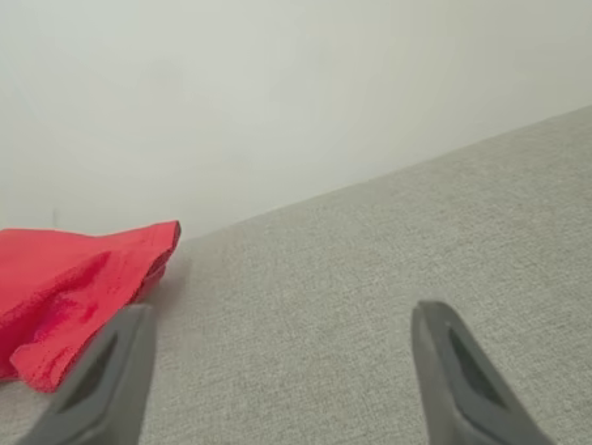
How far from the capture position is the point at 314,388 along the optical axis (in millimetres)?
266

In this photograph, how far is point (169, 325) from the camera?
1.118 ft

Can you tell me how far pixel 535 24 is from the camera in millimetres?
591

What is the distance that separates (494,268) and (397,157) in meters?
0.328

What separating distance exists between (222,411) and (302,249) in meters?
0.130

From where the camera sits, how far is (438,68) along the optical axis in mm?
595

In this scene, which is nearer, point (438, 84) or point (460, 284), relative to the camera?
point (460, 284)

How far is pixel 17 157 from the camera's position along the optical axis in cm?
57.1

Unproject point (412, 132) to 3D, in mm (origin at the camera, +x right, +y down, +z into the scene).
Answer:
(112, -85, 616)

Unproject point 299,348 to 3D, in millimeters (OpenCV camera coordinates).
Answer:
(2, 58, 291)

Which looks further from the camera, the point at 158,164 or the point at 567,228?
the point at 158,164

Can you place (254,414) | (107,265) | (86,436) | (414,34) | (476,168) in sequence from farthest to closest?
(414,34), (476,168), (107,265), (254,414), (86,436)

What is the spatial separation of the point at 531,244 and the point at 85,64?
1.318 feet

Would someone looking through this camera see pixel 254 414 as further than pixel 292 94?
No

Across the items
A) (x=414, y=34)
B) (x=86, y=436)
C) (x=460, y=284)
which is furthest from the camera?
(x=414, y=34)

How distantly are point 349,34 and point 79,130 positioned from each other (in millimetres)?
253

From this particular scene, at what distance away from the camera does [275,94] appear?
583 mm

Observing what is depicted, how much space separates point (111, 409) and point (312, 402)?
0.593 feet

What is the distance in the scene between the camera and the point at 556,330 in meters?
0.258

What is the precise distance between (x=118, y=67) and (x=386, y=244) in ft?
1.044

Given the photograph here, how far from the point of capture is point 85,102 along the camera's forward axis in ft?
1.842

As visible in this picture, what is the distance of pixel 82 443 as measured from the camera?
3.15 inches

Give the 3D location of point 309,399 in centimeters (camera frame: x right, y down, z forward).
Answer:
(0.6, 7.3, 26.0)
